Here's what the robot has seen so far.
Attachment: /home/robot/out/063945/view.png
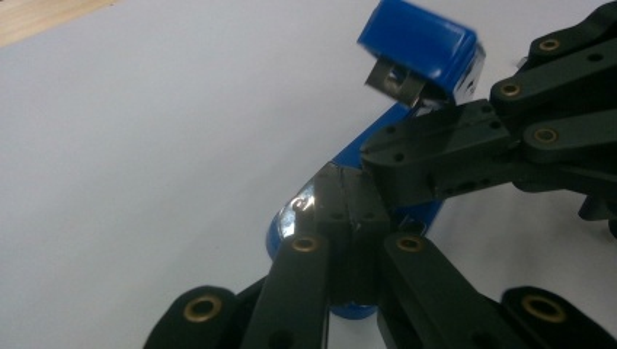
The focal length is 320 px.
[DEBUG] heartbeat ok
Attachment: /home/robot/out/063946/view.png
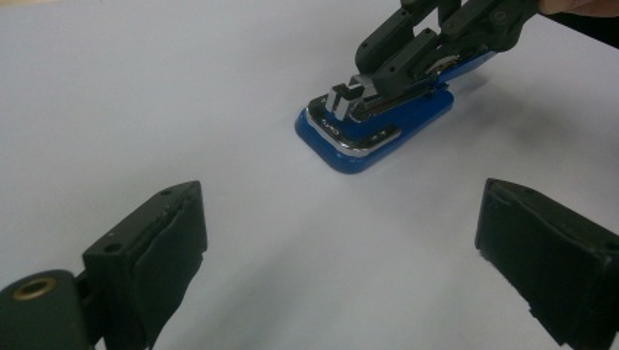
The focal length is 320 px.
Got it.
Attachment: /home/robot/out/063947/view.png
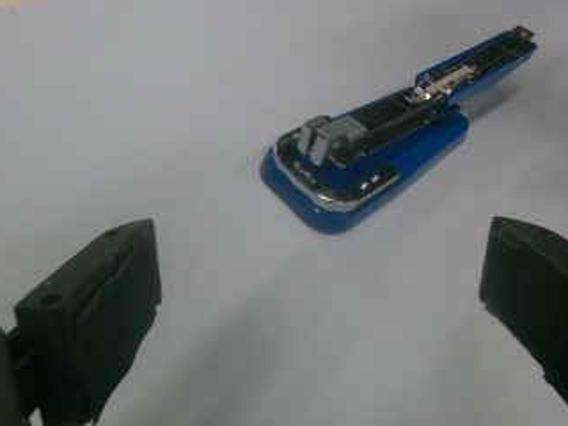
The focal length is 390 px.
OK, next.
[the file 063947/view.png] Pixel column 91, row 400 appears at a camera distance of 2.6 inches.
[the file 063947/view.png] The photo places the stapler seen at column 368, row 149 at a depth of 7.2 inches.
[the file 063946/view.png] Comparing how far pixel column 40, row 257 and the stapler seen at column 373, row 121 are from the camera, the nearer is pixel column 40, row 257.
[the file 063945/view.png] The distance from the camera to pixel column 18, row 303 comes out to 4.7 inches.
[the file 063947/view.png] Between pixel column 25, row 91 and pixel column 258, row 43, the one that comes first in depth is pixel column 25, row 91.
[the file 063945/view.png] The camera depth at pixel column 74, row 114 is 6.8 inches.
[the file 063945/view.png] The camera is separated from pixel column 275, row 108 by 7.4 inches.
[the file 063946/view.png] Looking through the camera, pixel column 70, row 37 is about 9.0 inches away.
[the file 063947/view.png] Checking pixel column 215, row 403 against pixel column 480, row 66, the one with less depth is pixel column 215, row 403.
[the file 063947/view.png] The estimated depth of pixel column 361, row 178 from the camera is 7.2 inches.
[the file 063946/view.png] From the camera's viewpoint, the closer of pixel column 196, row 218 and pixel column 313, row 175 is pixel column 196, row 218.
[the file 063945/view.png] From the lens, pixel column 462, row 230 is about 6.0 inches away.
